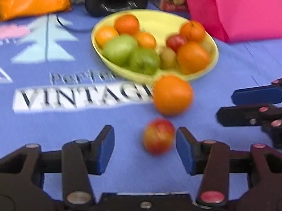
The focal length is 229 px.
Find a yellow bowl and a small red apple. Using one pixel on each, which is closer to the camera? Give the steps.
Yellow bowl: at (209, 61), depth ≈ 28.4 cm
Small red apple: at (159, 135), depth ≈ 18.6 cm
Comparison: 18.6 < 28.4
Answer: small red apple
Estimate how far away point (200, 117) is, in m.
0.237
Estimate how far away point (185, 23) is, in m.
0.351
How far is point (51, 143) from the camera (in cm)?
18.5
